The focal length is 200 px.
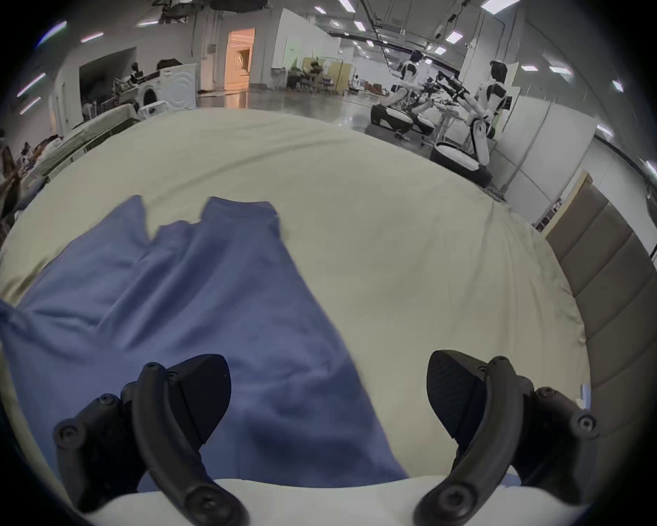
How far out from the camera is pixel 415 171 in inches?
16.69

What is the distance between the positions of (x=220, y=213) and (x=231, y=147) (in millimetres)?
221

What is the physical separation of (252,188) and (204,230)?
97mm

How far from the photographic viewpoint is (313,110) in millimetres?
2951

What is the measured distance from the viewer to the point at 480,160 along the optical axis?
61.17 inches

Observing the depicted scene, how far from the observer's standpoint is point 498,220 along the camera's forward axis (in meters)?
0.398

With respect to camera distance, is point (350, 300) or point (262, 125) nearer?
point (350, 300)

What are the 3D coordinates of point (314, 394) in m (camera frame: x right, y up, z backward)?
(-0.009, -0.089, -0.118)

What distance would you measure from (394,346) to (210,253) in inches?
7.15

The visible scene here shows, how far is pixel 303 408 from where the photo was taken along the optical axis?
0.110 metres

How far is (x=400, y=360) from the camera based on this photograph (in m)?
0.144

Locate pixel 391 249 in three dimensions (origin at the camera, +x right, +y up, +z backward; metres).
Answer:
(0.072, 0.015, -0.222)

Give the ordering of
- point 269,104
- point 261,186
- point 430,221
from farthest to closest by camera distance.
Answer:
point 269,104, point 430,221, point 261,186

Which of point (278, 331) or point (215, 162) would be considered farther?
point (215, 162)

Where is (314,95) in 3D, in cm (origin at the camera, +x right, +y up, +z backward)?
(-39.4, 501.3, -466.2)

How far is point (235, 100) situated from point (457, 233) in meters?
4.962

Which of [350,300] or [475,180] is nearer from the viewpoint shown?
[350,300]

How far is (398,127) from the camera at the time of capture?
2.682m

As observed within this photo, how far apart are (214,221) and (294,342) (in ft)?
0.489

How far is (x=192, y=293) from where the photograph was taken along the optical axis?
0.141 metres

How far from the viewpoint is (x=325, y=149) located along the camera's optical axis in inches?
15.10

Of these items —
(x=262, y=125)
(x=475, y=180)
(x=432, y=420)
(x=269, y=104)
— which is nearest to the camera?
(x=432, y=420)

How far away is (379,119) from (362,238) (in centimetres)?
351.3
